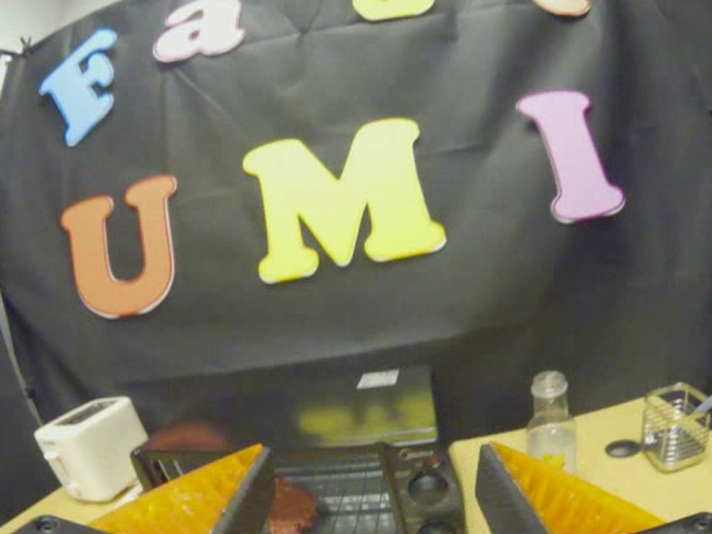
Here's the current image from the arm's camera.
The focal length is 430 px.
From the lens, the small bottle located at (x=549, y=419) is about 431 mm away.
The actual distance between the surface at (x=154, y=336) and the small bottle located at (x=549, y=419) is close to 739 mm.
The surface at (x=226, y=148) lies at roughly 800 mm from the camera.
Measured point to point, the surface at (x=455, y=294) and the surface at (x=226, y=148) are 565 mm apart.
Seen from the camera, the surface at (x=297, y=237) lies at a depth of 782 mm.
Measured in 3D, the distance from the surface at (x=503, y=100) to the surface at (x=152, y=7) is 937 mm.
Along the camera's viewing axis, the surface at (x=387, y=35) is 781 mm out.
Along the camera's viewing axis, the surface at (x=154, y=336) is 782 mm out.
